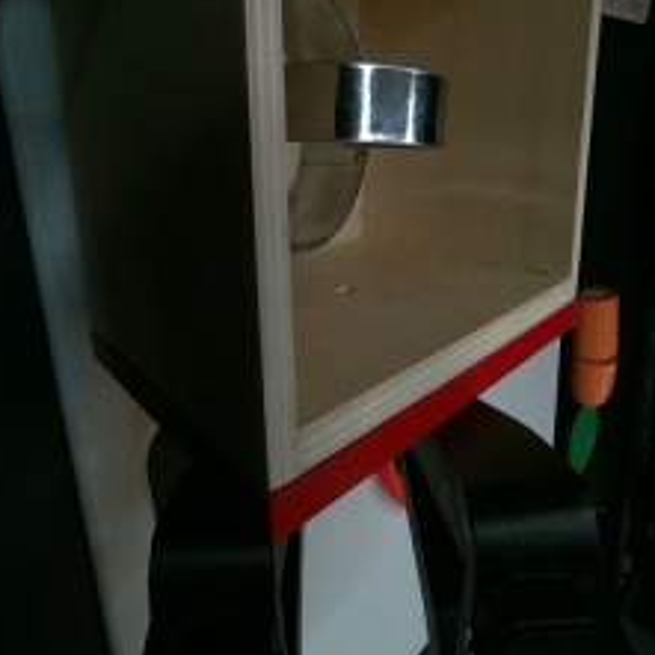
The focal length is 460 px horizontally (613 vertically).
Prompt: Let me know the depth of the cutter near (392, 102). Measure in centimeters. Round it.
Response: Its depth is about 10 centimeters.

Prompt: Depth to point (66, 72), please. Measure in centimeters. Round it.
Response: About 10 centimeters.

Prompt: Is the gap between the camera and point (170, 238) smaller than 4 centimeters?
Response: No.

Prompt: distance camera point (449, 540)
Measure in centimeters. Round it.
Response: Close to 11 centimeters.

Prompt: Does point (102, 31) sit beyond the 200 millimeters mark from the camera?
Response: No.

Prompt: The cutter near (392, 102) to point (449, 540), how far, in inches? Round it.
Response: Straight line: 3 inches.

